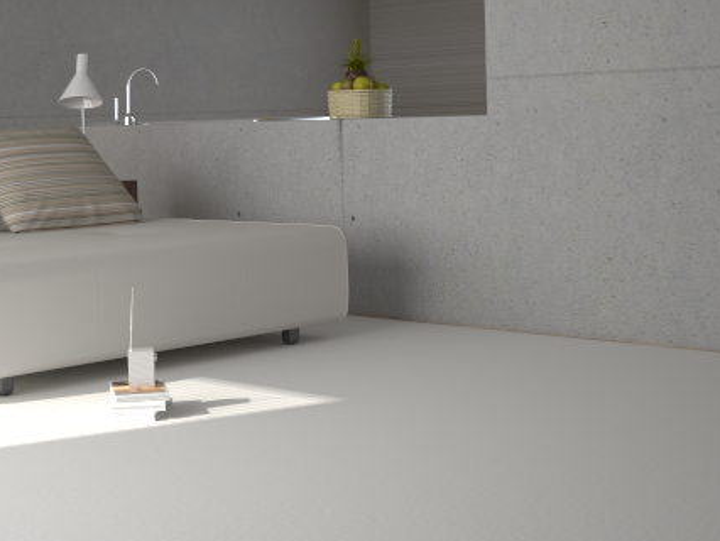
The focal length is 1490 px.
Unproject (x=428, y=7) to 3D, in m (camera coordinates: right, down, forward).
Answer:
(0.57, -2.20, 12.46)

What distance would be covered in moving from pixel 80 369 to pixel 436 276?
6.43 feet

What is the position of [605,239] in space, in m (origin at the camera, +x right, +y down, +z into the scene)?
(1.08, -0.14, 6.71)

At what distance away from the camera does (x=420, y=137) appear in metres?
7.36

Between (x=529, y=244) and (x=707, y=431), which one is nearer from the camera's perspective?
(x=707, y=431)

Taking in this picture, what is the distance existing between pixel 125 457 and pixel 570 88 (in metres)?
3.06

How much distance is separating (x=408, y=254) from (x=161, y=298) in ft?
5.77

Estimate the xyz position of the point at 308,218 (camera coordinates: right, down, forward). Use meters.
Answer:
(-0.28, -0.27, 7.92)

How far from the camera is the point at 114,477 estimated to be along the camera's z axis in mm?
4339

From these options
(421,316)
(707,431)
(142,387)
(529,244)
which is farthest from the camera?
(421,316)

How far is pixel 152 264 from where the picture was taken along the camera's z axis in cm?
605

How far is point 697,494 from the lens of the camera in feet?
13.4

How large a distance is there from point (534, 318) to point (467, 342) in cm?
42

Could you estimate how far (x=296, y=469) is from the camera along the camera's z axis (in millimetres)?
4411

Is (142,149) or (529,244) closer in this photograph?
(529,244)

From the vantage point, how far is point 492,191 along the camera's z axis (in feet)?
23.3

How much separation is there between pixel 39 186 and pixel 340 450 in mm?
3016

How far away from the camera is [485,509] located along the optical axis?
3.94 metres

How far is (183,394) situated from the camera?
5618 mm

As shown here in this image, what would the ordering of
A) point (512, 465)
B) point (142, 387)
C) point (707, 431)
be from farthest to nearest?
point (142, 387), point (707, 431), point (512, 465)

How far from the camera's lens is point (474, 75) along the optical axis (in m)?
12.2

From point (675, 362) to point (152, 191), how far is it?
371cm

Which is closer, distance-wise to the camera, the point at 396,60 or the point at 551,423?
the point at 551,423
